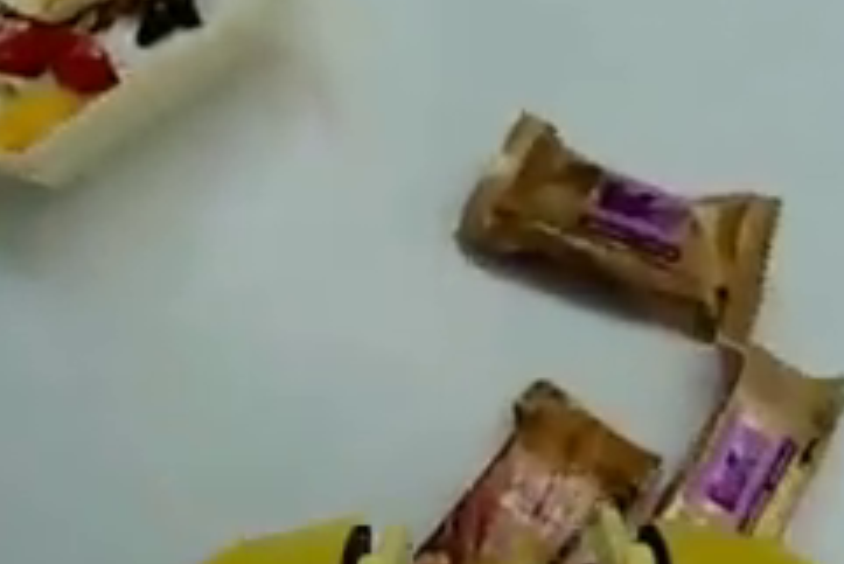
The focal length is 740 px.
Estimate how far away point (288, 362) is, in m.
0.184
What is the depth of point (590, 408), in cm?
17.8
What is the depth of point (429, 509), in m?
0.160
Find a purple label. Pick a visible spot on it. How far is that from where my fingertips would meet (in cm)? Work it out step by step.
Where the fingertips would meet: at (573, 508), depth: about 12.8 cm
Purple label: at (639, 215), depth: about 19.0 cm
Forward = object depth - fingertip depth = 19.0 - 12.8 = 6.2 cm
Right of the fingertips: about 2.2 cm
Down from the fingertips: about -5.3 cm
Distance = sqrt(forward^2 + right^2 + down^2) = sqrt(6.2^2 + 2.2^2 + (-5.3)^2) = 8.4 cm
